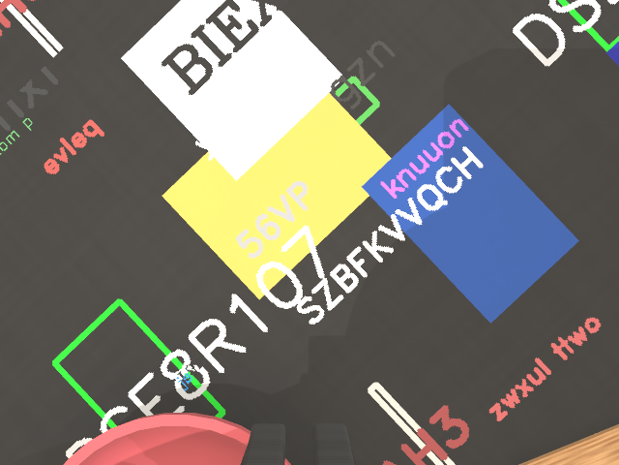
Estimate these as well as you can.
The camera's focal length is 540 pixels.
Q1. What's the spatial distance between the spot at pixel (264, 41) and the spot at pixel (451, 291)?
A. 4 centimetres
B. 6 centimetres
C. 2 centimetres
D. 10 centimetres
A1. D

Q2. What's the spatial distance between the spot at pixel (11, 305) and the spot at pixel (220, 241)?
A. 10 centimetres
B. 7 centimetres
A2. B

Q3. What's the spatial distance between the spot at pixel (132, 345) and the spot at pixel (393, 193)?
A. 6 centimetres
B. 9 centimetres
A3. B

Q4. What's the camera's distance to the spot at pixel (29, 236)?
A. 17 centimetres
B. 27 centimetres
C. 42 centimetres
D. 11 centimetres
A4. A

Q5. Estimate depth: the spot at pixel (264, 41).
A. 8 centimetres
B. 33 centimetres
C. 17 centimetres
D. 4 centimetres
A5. C

